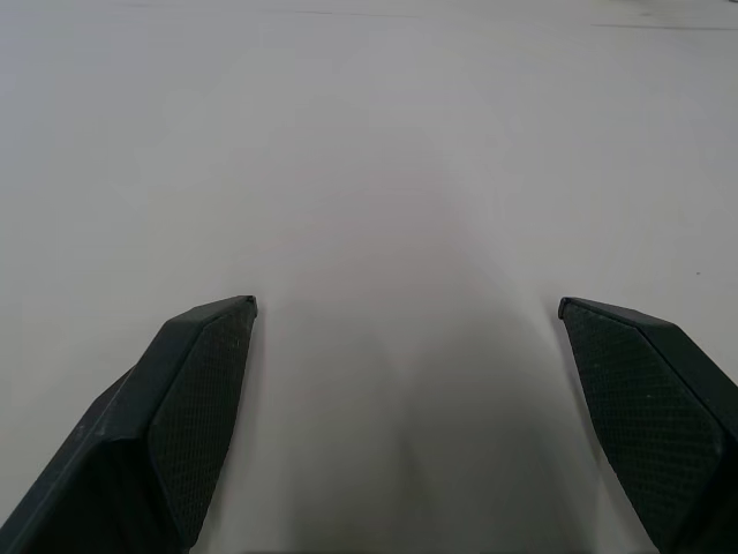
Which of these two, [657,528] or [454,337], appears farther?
[454,337]

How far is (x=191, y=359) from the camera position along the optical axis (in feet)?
0.22

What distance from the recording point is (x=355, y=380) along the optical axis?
0.10m

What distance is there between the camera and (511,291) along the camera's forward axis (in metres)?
0.11

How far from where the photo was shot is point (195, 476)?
0.07m

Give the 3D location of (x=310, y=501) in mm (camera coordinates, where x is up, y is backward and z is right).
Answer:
(-40, -82, -10)

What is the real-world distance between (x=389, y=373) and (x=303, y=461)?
0.03 metres

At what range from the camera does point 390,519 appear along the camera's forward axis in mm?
80

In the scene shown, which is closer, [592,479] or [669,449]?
[669,449]

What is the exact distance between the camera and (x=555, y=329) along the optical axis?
106 millimetres

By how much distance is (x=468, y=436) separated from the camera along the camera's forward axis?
89 mm

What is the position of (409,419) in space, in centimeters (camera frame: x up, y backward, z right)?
(-2.8, -9.1, 0.8)

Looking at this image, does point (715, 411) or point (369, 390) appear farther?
point (369, 390)

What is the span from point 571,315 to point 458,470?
3.7 centimetres

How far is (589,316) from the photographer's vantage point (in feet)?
0.29

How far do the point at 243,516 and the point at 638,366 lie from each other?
71 mm

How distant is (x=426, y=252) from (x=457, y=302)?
0.060 ft

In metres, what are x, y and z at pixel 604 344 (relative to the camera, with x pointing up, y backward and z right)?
(-0.012, -0.081, 0.042)

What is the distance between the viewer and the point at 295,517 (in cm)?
8.0

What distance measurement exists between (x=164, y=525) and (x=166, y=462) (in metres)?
0.01
